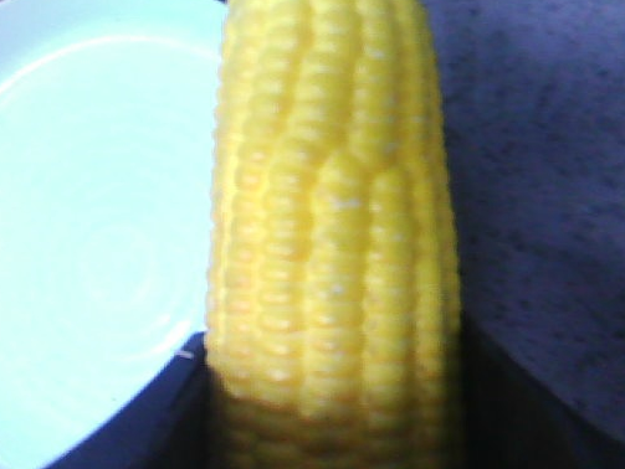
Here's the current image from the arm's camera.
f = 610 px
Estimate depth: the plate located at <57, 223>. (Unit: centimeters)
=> Around 21.3 centimeters.
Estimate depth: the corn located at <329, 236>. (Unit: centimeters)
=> Around 9.7 centimeters.
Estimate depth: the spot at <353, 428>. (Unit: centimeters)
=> Around 9.5 centimeters.
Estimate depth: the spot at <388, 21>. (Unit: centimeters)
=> Around 10.7 centimeters.
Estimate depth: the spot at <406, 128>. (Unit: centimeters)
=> Around 10.4 centimeters.
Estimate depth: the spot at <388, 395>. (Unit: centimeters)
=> Around 8.9 centimeters.
